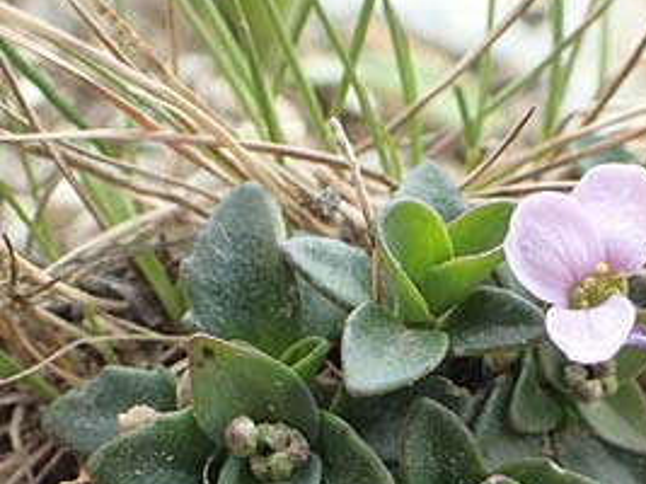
**Question:** how big is the pink flower lengthwise
Tell me briefly.
**Answer:** About 1.2 centimetres.

**Question:** How far does the camera sit from the fleshy green leaf at column 243, row 274? Answer in a sentence.
**Answer:** The depth is 13.4 centimetres.

